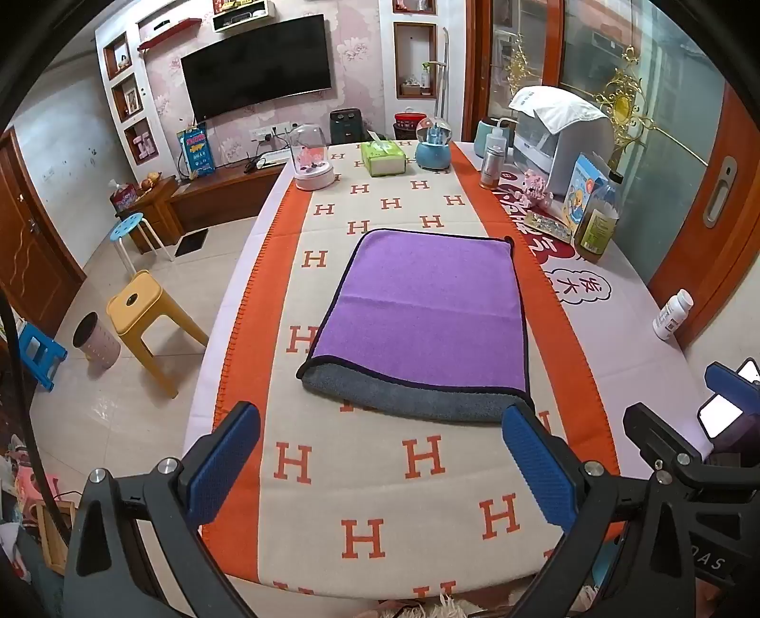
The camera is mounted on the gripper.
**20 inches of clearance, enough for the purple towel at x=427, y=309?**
Yes.

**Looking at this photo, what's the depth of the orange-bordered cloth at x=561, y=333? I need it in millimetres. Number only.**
387

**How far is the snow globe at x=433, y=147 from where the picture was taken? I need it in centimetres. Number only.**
67.5

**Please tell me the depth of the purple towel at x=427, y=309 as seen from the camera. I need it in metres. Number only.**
0.420

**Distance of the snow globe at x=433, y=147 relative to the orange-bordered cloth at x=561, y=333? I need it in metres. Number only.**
0.579

